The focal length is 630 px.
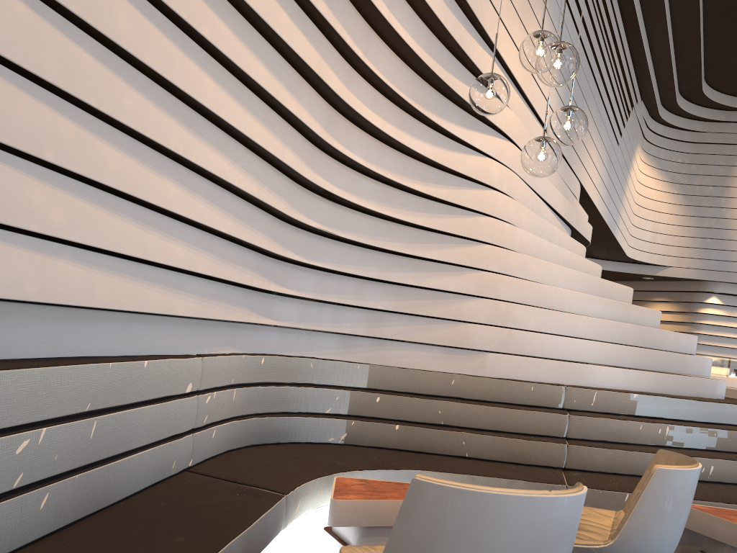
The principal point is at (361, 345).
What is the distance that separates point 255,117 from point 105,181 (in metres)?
0.84

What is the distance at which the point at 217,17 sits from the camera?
2.08 m

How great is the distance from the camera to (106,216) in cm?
192

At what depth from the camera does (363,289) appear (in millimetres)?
3967

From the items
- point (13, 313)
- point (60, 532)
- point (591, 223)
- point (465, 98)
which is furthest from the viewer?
point (591, 223)

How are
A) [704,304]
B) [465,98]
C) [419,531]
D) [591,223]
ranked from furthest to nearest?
1. [704,304]
2. [591,223]
3. [465,98]
4. [419,531]

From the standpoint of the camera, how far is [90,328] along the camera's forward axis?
2167 mm

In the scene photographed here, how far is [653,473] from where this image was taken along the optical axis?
7.78 ft

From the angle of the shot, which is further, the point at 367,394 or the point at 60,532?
the point at 367,394

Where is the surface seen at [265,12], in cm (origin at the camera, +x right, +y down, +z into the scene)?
(-34, -118, 224)

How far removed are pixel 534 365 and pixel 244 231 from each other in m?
2.52

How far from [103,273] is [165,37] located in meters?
0.74

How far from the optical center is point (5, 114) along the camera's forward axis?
4.81ft

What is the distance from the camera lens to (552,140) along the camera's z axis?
2619 mm

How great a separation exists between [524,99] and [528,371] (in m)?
1.94

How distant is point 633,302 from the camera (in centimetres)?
1240

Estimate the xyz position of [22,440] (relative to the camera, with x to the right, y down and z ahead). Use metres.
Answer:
(-0.93, 0.26, 1.75)

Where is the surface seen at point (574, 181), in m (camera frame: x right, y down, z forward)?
(2.09, -1.60, 6.21)

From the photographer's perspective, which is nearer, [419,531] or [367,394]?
[419,531]

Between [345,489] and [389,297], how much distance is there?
1477 mm

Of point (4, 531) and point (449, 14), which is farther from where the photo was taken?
point (449, 14)

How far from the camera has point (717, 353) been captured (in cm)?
1159

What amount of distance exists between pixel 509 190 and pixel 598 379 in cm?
155
